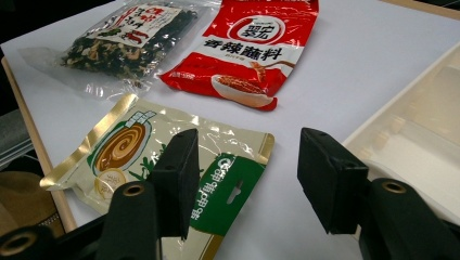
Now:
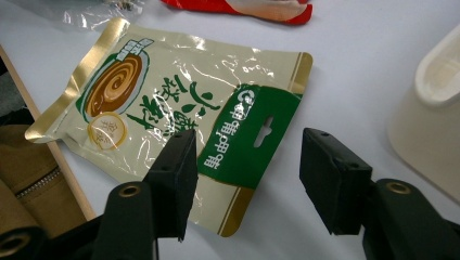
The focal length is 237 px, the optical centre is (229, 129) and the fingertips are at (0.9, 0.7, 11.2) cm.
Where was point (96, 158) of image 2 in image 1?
[97, 206]
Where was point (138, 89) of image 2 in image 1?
[140, 151]
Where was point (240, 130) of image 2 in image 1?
[217, 189]
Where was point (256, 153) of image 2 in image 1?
[228, 208]
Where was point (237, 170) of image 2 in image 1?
[212, 221]
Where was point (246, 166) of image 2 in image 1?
[219, 218]
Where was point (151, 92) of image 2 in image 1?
[150, 154]
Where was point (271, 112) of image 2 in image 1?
[242, 176]
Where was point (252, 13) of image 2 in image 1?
[233, 99]
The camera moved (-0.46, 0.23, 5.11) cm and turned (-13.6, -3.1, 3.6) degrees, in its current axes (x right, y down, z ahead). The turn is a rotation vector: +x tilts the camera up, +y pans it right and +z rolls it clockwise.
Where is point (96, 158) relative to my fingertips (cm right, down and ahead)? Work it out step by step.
In image 1: (97, 206)
Lens distortion: small
With the camera's turn undone = (97, 206) rotated by (13.6, 3.1, -3.6) degrees = (122, 153)
Shift in x = 122 - 96 = 26 px
Pixels from centre = 122 - 229 = -107 px
Depth = (focal length · move right - pixels from centre · move ahead) / shift = (237 · (-0.46) - (-107) · 5.11) / 26 = (-109.02 - (-546.77)) / 26 = 437.75 / 26 = 16.8 cm
Right of the camera ≈ -9.6 cm
Down from the camera ≈ 2.1 cm
Offset = (right, down, depth) - fingertips = (-9.6, 2.1, 16.8) - (0.9, 0.7, 11.2) = (-10.5, 1.4, 5.6) cm
Between the fingers? no
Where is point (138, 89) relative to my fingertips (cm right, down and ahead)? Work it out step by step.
In image 1: (140, 151)
Lens distortion: small
With the camera's turn undone = (140, 151) rotated by (13.6, 3.1, -3.6) degrees = (154, 100)
Shift in x = 154 - 138 = 16 px
Pixels from centre = 154 - 229 = -75 px
Depth = (focal length · move right - pixels from centre · move ahead) / shift = (237 · (-0.46) - (-75) · 5.11) / 16 = (-109.02 - (-383.25)) / 16 = 274.23 / 16 = 17.1 cm
Right of the camera = (x - centre x) · depth / focal length = (138 - 229) · 17.1 / 237 = -6.6 cm
Down from the camera = (y - centre y) · depth / focal length = (89 - 129) · 17.1 / 237 = -2.9 cm
Offset = (right, down, depth) - fingertips = (-6.6, -2.9, 17.1) - (0.9, 0.7, 11.2) = (-7.5, -3.6, 5.9) cm
Between the fingers? no
